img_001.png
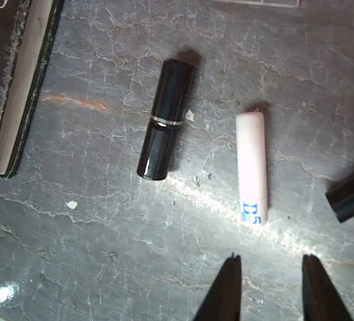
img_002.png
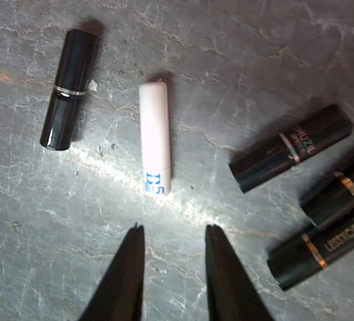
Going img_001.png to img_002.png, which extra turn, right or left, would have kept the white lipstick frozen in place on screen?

Left.

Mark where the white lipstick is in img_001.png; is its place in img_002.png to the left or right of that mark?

Left.

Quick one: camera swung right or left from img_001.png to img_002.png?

Right.

